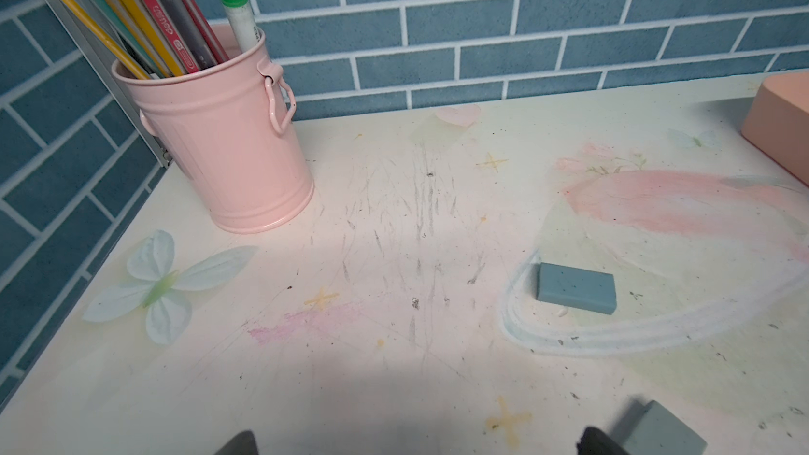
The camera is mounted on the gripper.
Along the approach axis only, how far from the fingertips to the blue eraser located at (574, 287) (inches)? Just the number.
4.5

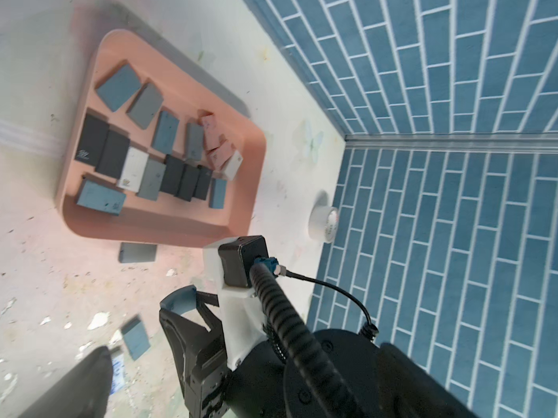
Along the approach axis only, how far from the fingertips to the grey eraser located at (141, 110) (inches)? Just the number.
9.8

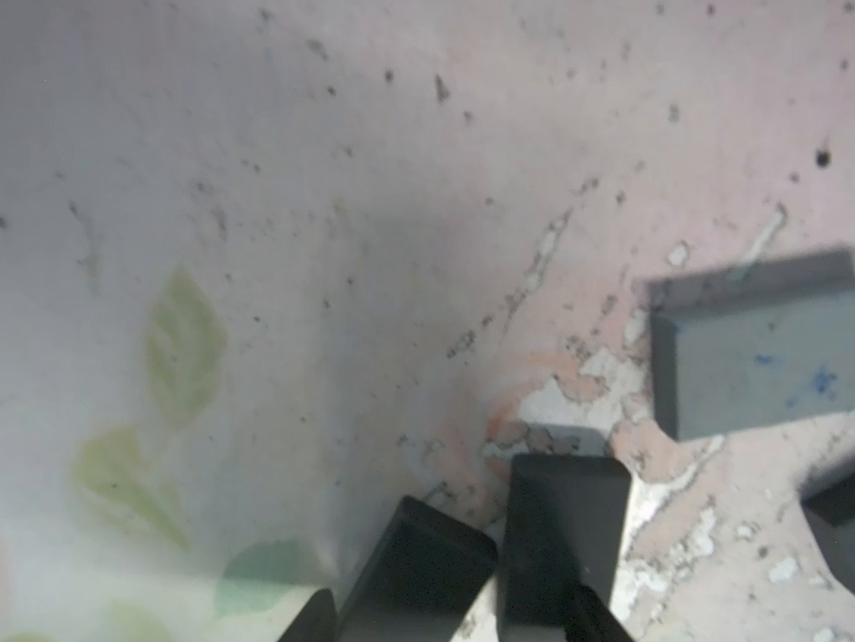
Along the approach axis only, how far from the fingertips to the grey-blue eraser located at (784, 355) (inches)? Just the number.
0.4

